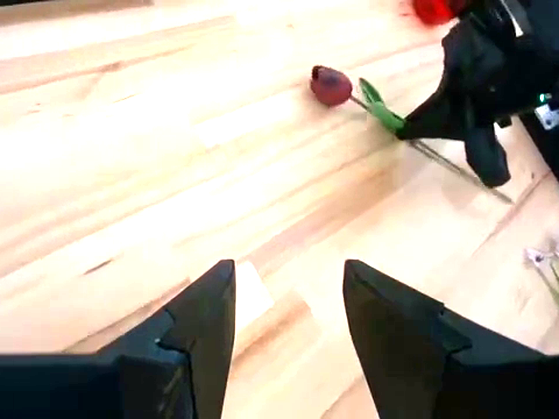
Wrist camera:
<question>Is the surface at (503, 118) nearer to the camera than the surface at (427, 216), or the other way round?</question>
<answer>The surface at (503, 118).</answer>
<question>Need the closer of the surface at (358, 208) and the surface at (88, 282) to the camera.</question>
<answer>The surface at (88, 282).</answer>
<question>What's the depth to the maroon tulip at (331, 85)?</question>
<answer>0.383 m.</answer>
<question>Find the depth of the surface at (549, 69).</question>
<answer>0.334 m.</answer>
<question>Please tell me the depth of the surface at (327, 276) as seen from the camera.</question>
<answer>0.338 m.</answer>
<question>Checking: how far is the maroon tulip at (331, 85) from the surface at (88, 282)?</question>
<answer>0.286 m.</answer>
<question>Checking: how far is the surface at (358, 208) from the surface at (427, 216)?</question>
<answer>0.100 m.</answer>
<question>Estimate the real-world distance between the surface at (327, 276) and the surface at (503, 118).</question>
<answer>0.227 m.</answer>
